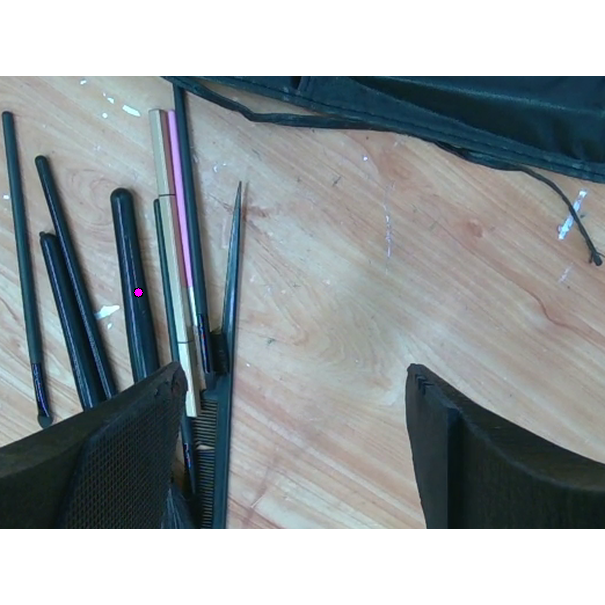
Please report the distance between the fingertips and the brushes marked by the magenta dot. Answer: 13.4 centimeters
